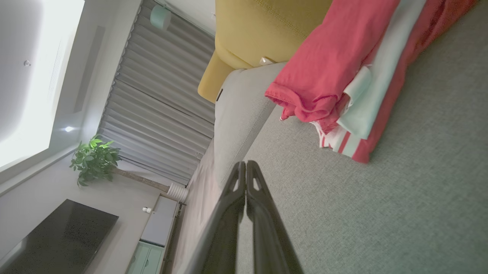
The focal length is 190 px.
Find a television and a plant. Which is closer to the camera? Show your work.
Television: pixel (49, 236), depth ≈ 200.4 cm
Plant: pixel (93, 160), depth ≈ 291.5 cm
Depths: 200.4 < 291.5
Answer: television
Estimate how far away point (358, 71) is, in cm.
15.3
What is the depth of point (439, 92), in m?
0.135
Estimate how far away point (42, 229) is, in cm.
202.2
